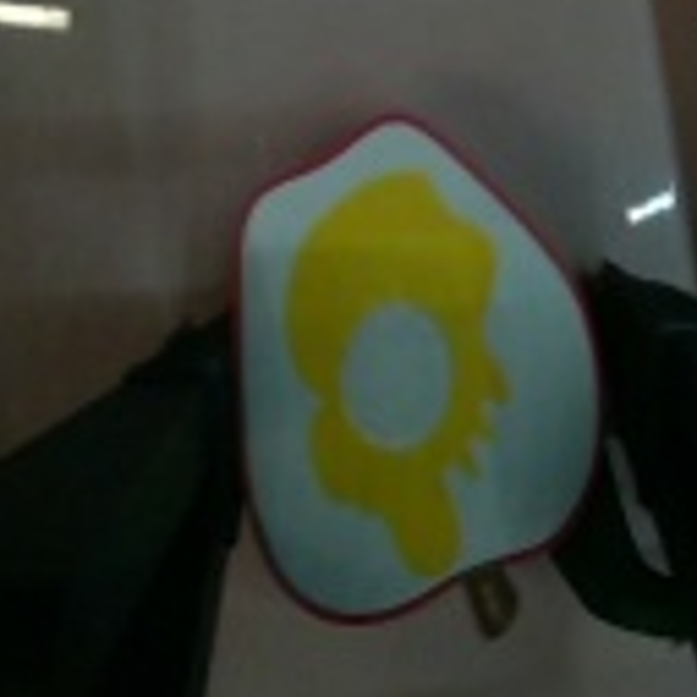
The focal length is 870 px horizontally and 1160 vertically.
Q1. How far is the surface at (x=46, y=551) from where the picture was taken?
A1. 0.081 m

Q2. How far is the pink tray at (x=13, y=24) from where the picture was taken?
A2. 0.138 m

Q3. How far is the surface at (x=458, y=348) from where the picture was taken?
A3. 0.127 m

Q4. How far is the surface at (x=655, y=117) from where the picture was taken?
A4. 0.151 m

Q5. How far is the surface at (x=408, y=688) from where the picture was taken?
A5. 0.181 m

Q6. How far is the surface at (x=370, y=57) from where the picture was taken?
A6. 0.144 m

